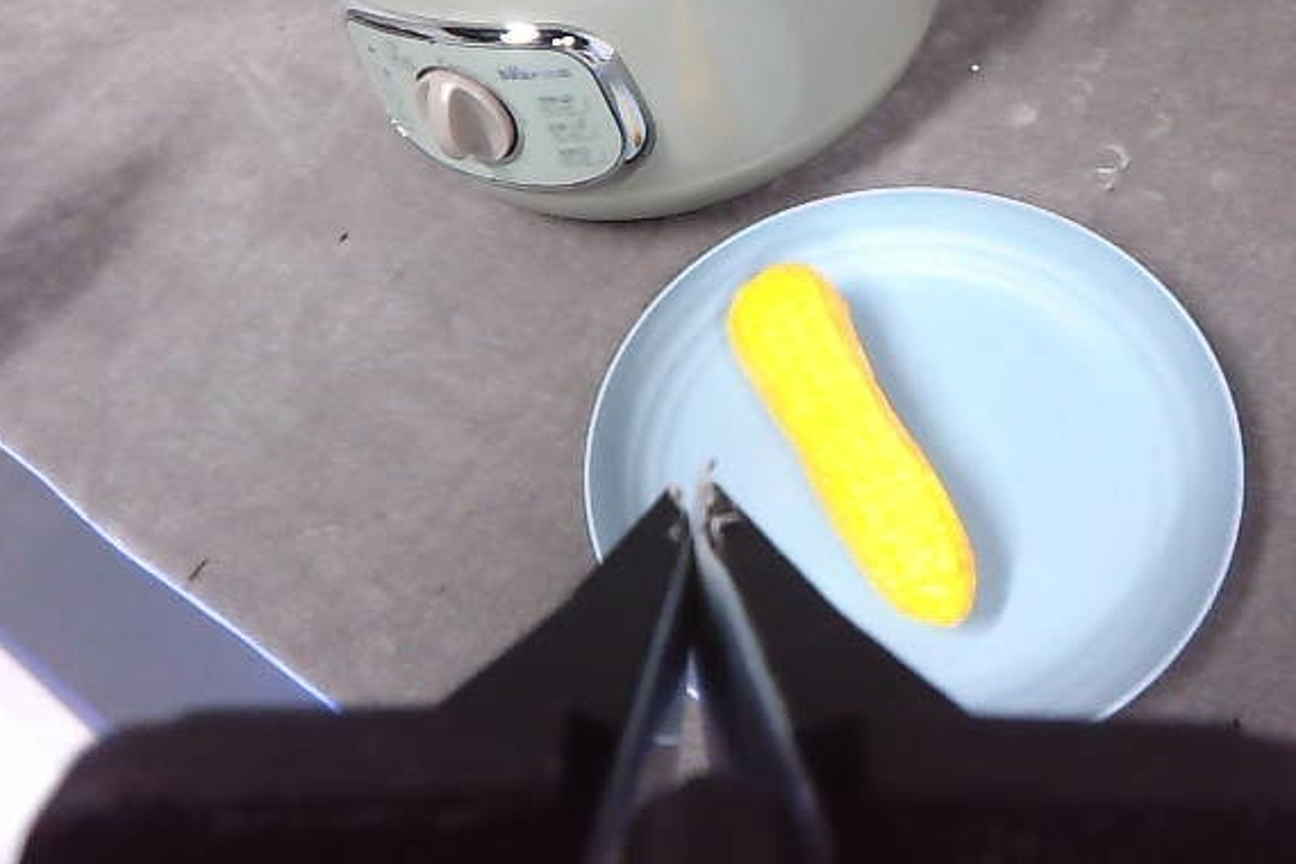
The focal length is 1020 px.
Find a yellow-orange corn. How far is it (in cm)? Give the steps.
Pixel: (853, 442)
Endpoints: (762, 273), (947, 625)
Size in the image = √((947 - 762)² + (625 - 273)²) = 398 px
Actual size ≈ 12.9 cm
Depth = focal length · actual size / size in the image = 1020 · 12.9 / 398 = 33.1 cm
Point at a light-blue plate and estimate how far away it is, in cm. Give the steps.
Pixel: (1087, 389)
Endpoints: (645, 310), (1234, 552)
Size in the image = √((1234 - 645)² + (552 - 310)²) = 637 px
Actual size ≈ 19.9 cm
Depth = focal length · actual size / size in the image = 1020 · 19.9 / 637 = 31.9 cm
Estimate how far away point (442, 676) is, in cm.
33.8
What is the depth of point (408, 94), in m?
0.360
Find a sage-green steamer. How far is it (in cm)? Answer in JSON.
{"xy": [635, 26], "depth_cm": 32.4}
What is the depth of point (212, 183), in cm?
51.2
